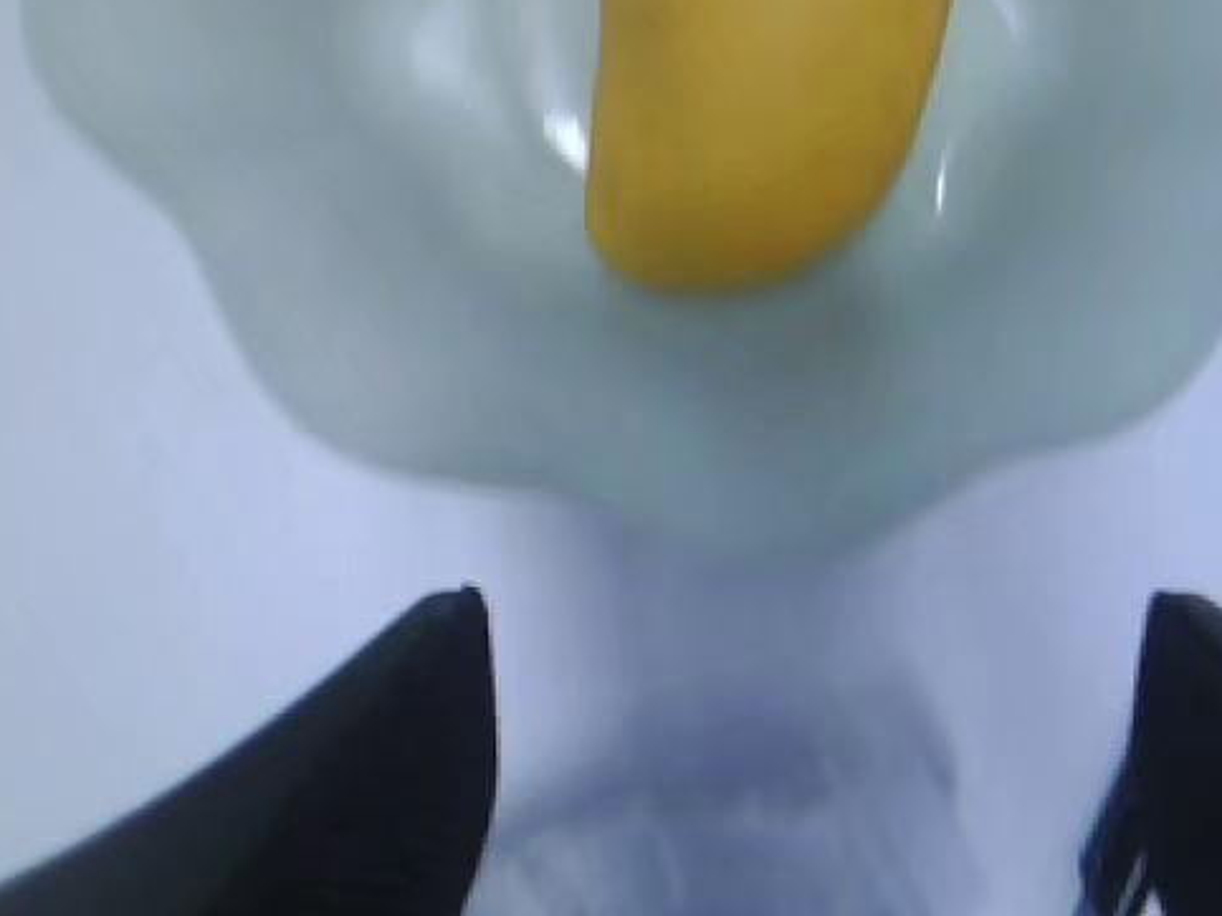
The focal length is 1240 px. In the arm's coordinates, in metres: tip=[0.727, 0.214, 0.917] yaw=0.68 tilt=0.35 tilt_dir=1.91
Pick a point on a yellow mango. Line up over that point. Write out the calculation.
Yellow mango: at (772, 13)
Going straight down, the gripper lands at: (719, 480)
Error right in the image ≈ 0.002 m
Error up in the image ≈ 0.079 m
Image right, in the arm's axes = (cos(yaw), sin(yaw)) = (cos(0.68), sin(0.68)) = (0.778, 0.629)
Image up, in the arm's axes = (-sin(yaw), cos(yaw)) = (-0.629, 0.778)
Move = error right × image right + error up × image up = 0.002 × (0.778, 0.629) + 0.079 × (-0.629, 0.778) = (-0.048, 0.063) m
New position = tip + move = (0.727, 0.214) + (-0.048, 0.063) = (0.679, 0.277) m
Length of the move = √((-0.048)² + 0.063²) = 0.079 m
Lined up before the move (within 0.02 m)? 0.079 ≥ 0.02, so no
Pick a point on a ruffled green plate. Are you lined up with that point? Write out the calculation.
Ruffled green plate: at (357, 368)
Going straight down, the gripper lands at: (719, 480)
Error right in the image ≈ -0.071 m
Error up in the image ≈ 0.022 m
Image right, in the arm's axes = (cos(yaw), sin(yaw)) = (cos(0.68), sin(0.68)) = (0.778, 0.629)
Image up, in the arm's axes = (-sin(yaw), cos(yaw)) = (-0.629, 0.778)
Move = error right × image right + error up × image up = -0.071 × (0.778, 0.629) + 0.022 × (-0.629, 0.778) = (-0.069, -0.028) m
New position = tip + move = (0.727, 0.214) + (-0.069, -0.028) = (0.658, 0.186) m
Length of the move = √((-0.069)² + (-0.028)²) = 0.074 m
Lined up (within 0.02 m)? 0.074 ≥ 0.02, so no
